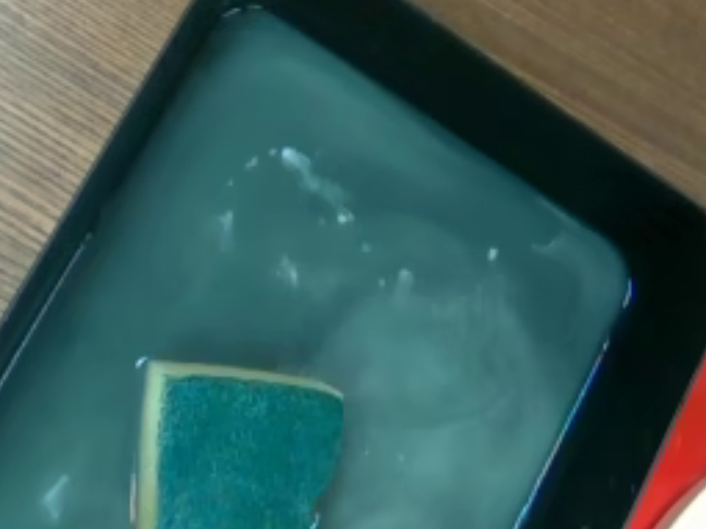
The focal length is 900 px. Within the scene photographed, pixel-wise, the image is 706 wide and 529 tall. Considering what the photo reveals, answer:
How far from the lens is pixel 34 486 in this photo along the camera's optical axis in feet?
0.834

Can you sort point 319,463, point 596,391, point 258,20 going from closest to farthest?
point 319,463, point 258,20, point 596,391

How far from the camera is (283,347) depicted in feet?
0.927

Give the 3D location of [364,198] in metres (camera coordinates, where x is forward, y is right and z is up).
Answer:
(0.295, 0.003, 0.022)

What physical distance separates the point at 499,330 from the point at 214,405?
0.357 feet

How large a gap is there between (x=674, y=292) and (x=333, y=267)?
113 mm

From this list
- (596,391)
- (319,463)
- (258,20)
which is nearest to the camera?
(319,463)

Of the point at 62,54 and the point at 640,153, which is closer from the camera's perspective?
the point at 62,54

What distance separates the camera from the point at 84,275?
0.862ft

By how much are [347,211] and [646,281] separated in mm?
108

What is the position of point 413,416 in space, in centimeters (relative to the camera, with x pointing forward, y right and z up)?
(29.6, 1.9, -5.0)

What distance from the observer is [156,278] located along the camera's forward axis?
10.64 inches

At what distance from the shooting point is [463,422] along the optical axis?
302 millimetres

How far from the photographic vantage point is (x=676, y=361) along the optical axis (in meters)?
0.293

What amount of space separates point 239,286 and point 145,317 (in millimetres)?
31

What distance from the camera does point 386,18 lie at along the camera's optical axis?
267 millimetres

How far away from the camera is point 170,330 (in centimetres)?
27.1

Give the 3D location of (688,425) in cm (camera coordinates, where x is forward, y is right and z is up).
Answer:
(33.1, 11.7, -5.7)

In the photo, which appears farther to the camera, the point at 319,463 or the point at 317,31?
the point at 317,31

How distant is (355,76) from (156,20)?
0.066m

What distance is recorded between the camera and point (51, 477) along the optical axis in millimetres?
256

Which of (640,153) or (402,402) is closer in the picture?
(402,402)

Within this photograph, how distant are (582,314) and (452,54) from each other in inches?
4.16
